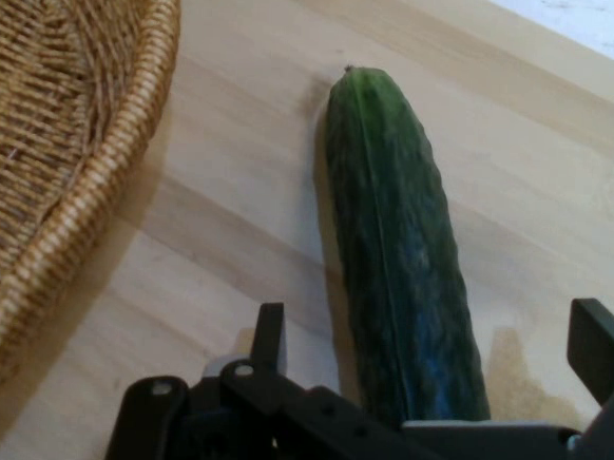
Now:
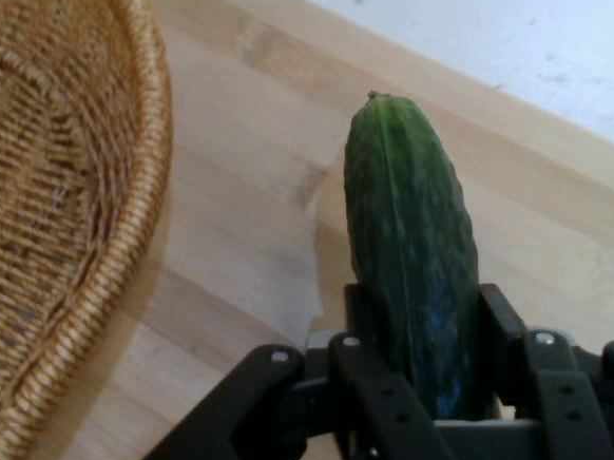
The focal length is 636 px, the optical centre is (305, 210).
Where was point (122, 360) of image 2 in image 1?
[120, 266]
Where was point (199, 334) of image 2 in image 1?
[201, 243]
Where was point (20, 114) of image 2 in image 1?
[13, 18]
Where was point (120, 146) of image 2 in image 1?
[119, 50]
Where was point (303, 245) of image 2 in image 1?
[308, 156]
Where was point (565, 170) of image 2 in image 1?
[574, 88]
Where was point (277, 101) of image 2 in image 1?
[281, 15]
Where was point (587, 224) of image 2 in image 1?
[595, 139]
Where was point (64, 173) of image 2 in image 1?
[60, 77]
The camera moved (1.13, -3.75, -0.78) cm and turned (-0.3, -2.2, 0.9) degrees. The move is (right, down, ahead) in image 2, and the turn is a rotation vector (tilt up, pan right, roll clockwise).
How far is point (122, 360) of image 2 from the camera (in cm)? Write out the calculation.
Same point in image 1: (120, 266)
Lens distortion: small
Without the rotation = (120, 266) rotated by (0.3, 2.2, -0.9) degrees = (147, 265)
Disparity in y = 265 - 360 = -95 px
Pixels from centre = 265 - 210 = 55 px
Depth = (focal length * move down - pixels from centre * move ahead) / disparity = (636 * (-3.75) - 55 * (-0.78)) / (-95) = (-2385 - (-42.9)) / (-95) = -2342.1 / (-95) = 24.7 cm
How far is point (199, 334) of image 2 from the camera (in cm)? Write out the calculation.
Same point in image 1: (201, 243)
Lens distortion: small
Without the rotation = (201, 243) rotated by (0.3, 2.2, -0.9) degrees = (226, 241)
Disparity in y = 241 - 334 = -93 px
Pixels from centre = 241 - 210 = 31 px
Depth = (focal length * move down - pixels from centre * move ahead) / disparity = (636 * (-3.75) - 31 * (-0.78)) / (-93) = (-2385 - (-24.18)) / (-93) = -2360.82 / (-93) = 25.4 cm
